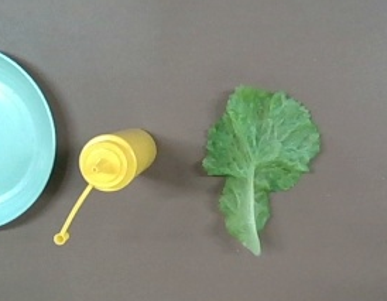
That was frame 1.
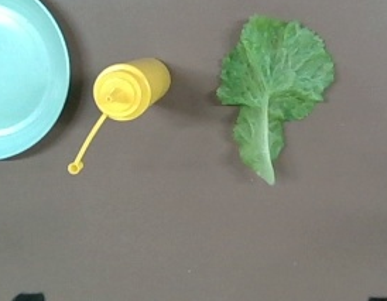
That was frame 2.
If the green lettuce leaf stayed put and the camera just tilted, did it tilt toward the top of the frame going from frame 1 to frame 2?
no
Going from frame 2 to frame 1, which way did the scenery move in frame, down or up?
down
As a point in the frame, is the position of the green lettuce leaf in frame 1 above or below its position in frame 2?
below
